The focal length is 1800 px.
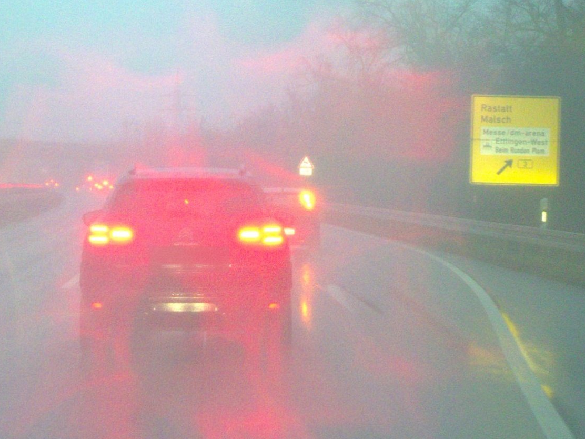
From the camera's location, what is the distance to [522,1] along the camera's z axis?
45.0 meters

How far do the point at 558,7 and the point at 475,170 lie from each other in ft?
14.8

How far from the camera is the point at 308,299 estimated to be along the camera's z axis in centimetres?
1422

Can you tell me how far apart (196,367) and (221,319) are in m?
0.43

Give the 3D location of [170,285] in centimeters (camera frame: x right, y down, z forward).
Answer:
(-95, 51, 1403)

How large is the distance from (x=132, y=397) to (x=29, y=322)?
3.32 ft

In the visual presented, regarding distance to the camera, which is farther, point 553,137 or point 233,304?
point 553,137

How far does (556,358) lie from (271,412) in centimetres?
3193

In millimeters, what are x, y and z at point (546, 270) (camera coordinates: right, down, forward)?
(6337, 1273, 45165)

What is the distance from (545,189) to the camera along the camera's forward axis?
4522cm

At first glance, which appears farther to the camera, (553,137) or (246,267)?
(553,137)

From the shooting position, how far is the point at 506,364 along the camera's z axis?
1783 inches

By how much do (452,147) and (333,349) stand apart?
31.5 metres

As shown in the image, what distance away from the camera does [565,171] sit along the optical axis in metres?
45.2

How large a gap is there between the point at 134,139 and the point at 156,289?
1.17 meters

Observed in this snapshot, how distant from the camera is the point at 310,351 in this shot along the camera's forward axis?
14.2 meters

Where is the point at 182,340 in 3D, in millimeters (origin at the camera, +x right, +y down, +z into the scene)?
(-854, 930, 14003)

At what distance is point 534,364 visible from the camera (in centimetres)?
4525

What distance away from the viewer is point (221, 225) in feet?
46.1

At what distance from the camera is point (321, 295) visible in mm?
14227

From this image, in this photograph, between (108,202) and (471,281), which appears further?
(471,281)
